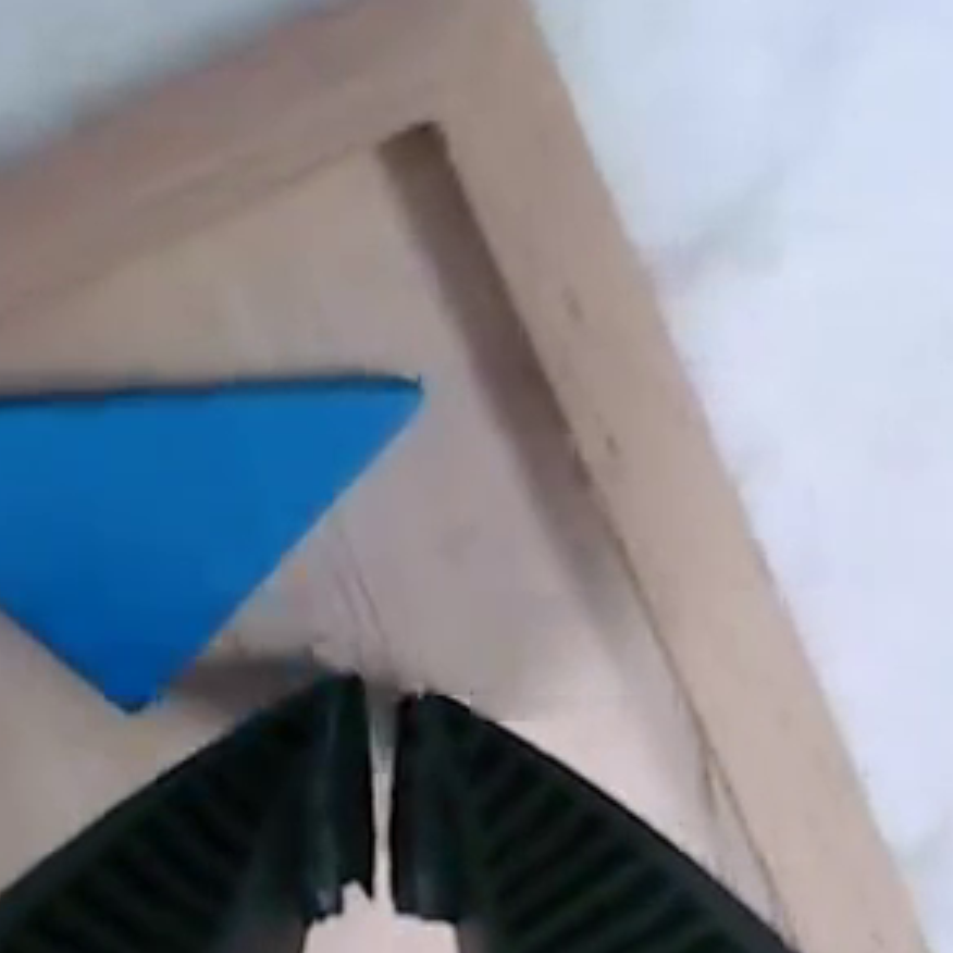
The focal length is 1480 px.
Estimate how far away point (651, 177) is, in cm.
12.8
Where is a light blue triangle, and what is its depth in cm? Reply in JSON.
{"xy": [112, 507], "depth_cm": 12.6}
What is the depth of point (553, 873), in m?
0.10
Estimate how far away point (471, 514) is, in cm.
12.9
